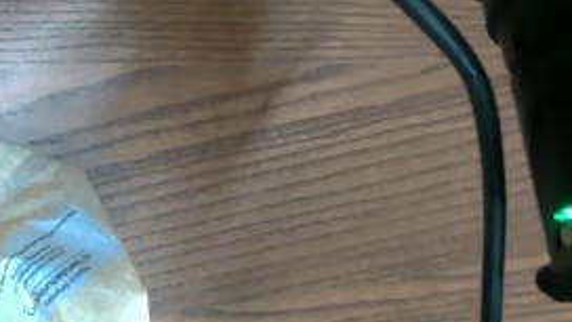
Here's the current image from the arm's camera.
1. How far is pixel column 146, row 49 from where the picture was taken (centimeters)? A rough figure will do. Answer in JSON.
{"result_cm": 32}
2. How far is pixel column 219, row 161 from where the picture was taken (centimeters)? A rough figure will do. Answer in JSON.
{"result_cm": 34}
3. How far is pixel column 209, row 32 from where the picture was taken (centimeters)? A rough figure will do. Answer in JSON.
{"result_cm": 34}
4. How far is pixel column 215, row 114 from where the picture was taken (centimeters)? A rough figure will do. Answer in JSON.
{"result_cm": 34}
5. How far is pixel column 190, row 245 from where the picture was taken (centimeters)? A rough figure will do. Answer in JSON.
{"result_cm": 33}
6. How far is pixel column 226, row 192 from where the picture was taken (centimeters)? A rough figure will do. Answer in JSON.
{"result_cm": 34}
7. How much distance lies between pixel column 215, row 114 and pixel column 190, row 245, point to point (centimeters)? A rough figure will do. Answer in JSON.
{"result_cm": 7}
